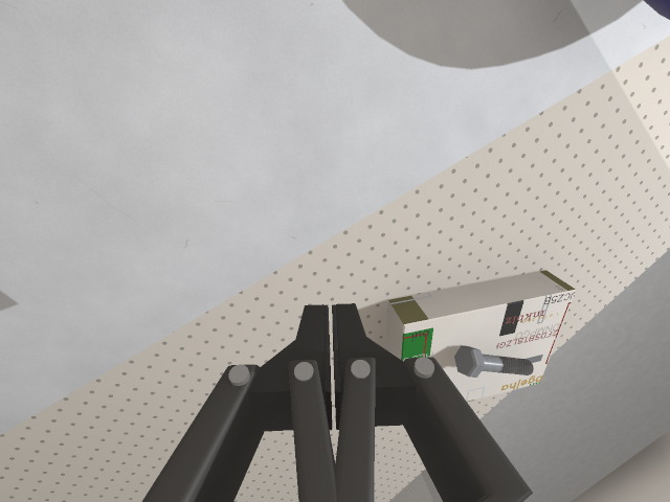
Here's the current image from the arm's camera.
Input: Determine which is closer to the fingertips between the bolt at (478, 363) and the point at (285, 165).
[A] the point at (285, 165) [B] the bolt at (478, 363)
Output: A
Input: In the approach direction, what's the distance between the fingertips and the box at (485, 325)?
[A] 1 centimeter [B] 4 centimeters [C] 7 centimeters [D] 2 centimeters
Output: C
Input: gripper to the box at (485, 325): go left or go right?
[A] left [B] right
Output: B
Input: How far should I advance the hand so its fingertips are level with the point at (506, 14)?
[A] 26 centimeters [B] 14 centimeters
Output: B
